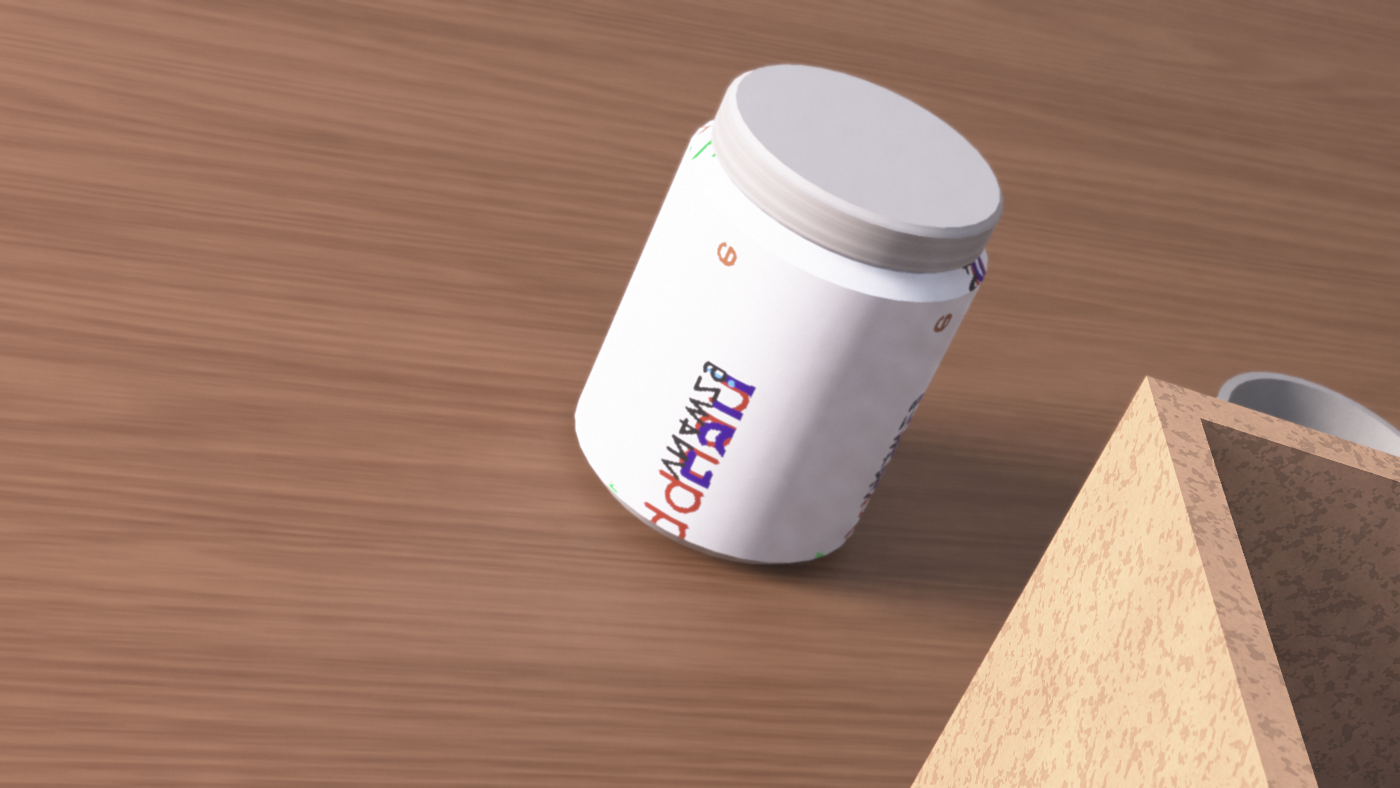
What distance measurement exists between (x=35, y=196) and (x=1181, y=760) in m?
0.470

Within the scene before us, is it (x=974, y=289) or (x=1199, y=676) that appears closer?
(x=1199, y=676)

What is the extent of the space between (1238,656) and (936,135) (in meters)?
0.371

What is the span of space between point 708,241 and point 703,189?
1.4 cm

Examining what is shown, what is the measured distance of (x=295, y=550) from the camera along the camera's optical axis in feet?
2.134

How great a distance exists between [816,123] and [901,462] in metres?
0.146

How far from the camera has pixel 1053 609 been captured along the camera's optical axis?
1.365 feet

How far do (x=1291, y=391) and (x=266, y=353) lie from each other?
0.290m

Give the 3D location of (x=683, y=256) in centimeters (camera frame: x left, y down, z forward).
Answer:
(0.4, -3.6, 68.1)

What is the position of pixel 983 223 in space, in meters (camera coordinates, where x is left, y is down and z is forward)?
(-0.074, -0.045, 0.675)

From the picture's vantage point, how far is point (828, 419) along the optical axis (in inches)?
26.97

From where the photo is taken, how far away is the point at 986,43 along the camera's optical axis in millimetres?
1090

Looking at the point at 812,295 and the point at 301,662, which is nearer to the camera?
the point at 301,662

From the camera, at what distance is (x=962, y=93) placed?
3.406 ft

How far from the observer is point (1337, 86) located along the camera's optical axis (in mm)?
1207

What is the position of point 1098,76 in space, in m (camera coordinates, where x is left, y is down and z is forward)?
(-0.171, -0.136, 1.107)

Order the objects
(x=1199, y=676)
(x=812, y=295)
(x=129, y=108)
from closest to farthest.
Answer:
(x=1199, y=676)
(x=812, y=295)
(x=129, y=108)

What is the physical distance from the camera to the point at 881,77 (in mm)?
1021

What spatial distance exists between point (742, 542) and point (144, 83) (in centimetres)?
25.3

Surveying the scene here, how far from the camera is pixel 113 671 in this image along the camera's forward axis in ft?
1.940

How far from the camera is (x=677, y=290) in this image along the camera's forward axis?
0.684 meters

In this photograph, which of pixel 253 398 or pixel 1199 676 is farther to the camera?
pixel 253 398

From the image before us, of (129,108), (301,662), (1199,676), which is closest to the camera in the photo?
(1199,676)
